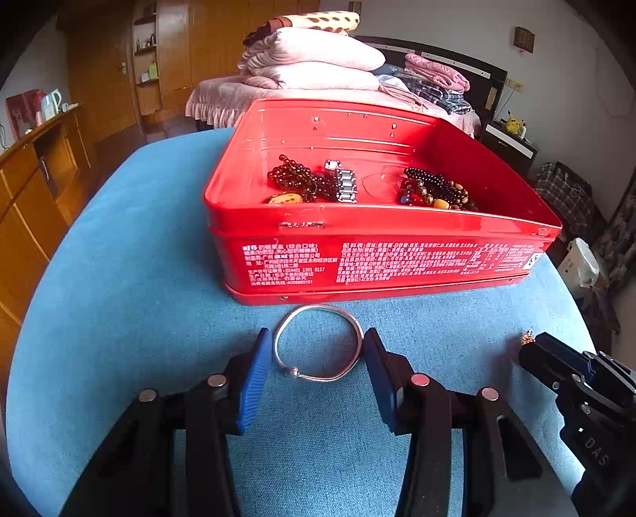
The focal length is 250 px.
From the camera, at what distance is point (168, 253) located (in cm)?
15.8

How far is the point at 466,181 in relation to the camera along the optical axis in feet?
0.78

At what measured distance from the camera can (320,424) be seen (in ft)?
0.32

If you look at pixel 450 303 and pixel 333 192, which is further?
pixel 333 192

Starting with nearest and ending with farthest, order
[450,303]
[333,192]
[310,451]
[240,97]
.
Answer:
[310,451] → [450,303] → [333,192] → [240,97]

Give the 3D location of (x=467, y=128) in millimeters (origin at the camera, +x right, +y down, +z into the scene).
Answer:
(1197, -1138, 1433)

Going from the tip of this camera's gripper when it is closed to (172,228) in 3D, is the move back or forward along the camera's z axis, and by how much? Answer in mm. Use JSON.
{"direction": "forward", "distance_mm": 45}

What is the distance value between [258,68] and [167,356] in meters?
1.28

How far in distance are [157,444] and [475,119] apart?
2.42 meters

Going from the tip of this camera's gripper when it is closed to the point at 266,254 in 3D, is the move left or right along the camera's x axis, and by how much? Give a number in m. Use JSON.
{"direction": "left", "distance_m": 0.023}

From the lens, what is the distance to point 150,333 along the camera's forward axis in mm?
118

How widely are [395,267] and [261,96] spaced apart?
3.519 feet

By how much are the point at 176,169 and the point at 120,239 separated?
121 millimetres

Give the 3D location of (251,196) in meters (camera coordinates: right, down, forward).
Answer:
(-0.057, -0.063, 0.196)

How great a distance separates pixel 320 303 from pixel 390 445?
0.09 m

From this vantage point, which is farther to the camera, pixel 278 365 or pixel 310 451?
pixel 278 365

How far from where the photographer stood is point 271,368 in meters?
0.12

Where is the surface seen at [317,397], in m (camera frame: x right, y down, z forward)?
(0.000, 0.062, 0.107)

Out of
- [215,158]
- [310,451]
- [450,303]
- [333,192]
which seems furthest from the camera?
[215,158]

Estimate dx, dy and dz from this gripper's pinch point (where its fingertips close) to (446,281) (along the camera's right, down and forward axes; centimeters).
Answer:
(8.3, -2.8, 1.1)

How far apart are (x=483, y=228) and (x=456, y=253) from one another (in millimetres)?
22

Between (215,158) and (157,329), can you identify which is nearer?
(157,329)

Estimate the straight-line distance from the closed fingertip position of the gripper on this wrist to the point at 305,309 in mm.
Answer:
17

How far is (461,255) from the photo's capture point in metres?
0.12

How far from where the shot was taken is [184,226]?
17.7 cm

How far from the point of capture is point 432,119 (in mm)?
255

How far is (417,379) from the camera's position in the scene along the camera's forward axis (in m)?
0.08
